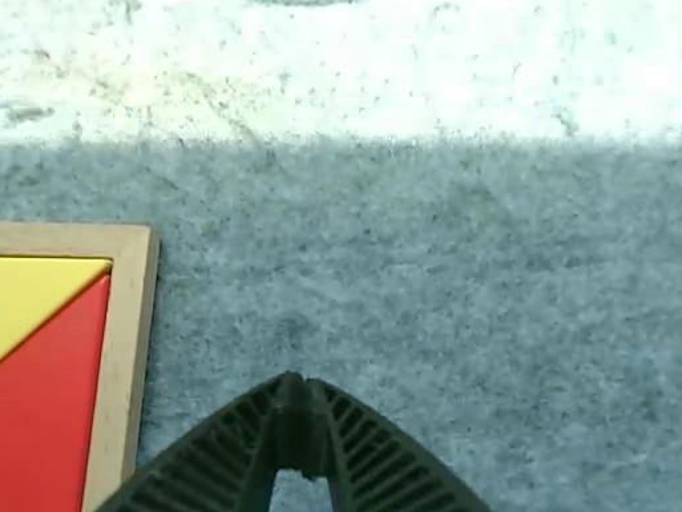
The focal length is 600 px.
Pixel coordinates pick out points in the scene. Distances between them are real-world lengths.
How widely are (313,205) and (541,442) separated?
91 mm

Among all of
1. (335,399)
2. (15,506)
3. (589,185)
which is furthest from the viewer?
(589,185)

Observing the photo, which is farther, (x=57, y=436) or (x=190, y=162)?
(x=190, y=162)

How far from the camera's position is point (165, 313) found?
0.560 ft

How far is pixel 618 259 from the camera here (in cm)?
16.9

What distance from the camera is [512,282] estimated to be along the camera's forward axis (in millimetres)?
169

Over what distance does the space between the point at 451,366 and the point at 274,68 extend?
105mm

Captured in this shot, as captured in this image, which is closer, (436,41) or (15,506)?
(15,506)

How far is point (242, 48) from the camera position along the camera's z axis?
19.0 cm

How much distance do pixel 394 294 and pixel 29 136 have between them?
0.398ft

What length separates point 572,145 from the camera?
17.8 centimetres

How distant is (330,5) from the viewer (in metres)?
0.193

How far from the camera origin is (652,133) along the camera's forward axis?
17.8 centimetres

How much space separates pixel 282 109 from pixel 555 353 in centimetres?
10.6

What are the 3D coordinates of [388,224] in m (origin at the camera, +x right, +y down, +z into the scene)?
(0.014, -0.009, 0.174)

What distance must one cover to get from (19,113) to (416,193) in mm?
125

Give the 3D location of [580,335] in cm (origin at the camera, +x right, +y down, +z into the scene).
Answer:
(6.6, 2.2, 16.4)

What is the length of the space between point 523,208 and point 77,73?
142mm

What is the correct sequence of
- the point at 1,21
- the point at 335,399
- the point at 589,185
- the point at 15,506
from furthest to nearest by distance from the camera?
1. the point at 1,21
2. the point at 589,185
3. the point at 15,506
4. the point at 335,399

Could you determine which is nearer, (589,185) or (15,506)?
(15,506)

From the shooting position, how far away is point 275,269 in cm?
17.2

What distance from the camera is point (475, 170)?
17.7cm

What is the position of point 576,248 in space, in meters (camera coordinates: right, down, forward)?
(0.067, -0.002, 0.170)
